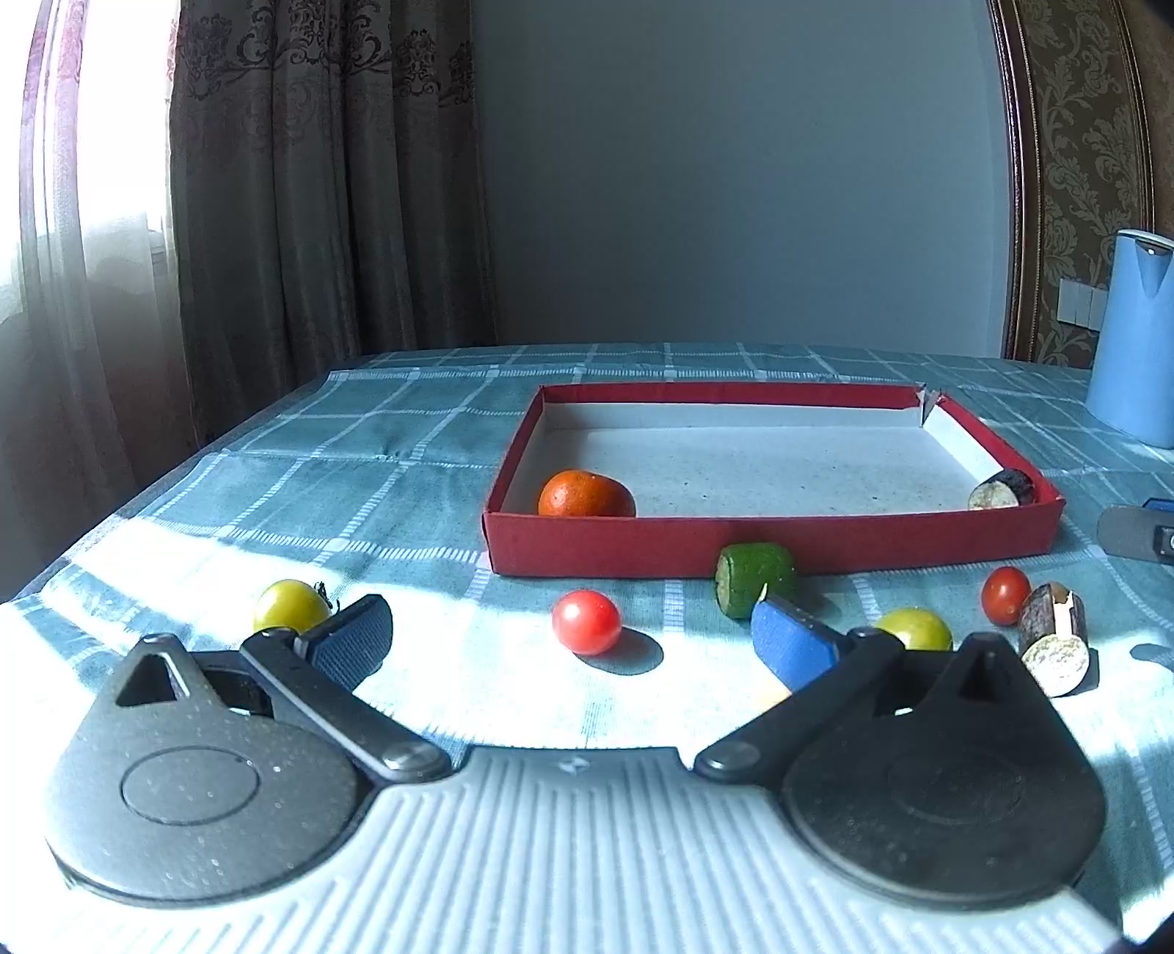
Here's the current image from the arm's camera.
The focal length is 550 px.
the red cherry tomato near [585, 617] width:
0.026 meters
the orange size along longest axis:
0.041 meters
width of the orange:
0.021 meters
